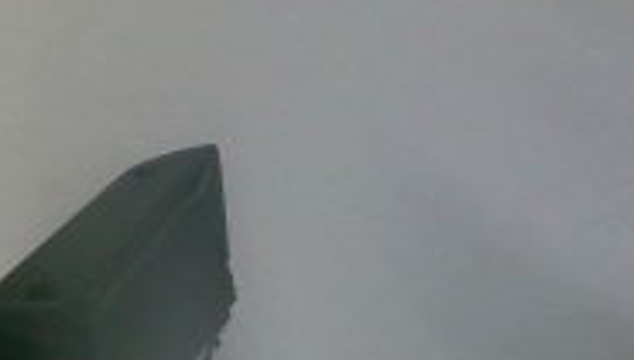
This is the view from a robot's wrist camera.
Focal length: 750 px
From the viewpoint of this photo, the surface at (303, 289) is 15.7 centimetres away.
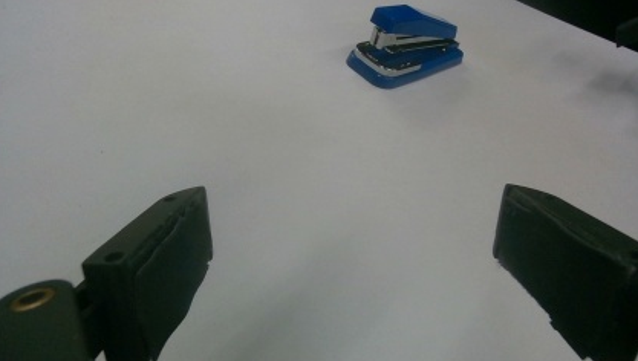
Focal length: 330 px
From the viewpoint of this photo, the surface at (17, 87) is 22.1 centimetres away.
